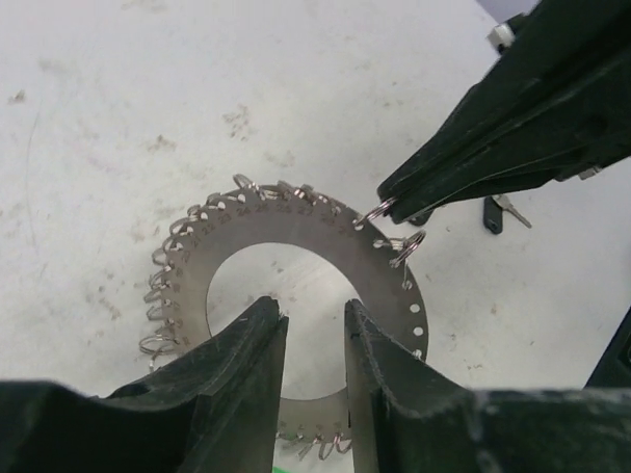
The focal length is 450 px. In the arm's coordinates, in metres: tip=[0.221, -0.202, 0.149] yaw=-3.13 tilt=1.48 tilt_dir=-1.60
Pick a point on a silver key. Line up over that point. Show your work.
Silver key: at (510, 208)
Spot straight below the gripper: (220, 406)
Error right in the image ~ 0.261 m
Error up in the image ~ 0.224 m
Image right, in the arm's axes = (cos(yaw), sin(yaw)) = (cos(-3.13), sin(-3.13)) = (-1.000, -0.012)
Image up, in the arm's axes = (-sin(yaw), cos(yaw)) = (0.012, -1.000)
Move = error right * image right + error up * image up = 0.261 * (-1.000, -0.012) + 0.224 * (0.012, -1.000) = (-0.258, -0.227) m
Target = tip + move = (0.221, -0.202) + (-0.258, -0.227) = (-0.037, -0.429) m
Length of the move = sqrt((-0.258)**2 + (-0.227)**2) = 0.344 m
Lined up already (within 0.02 m)? 0.344 >= 0.02, so no
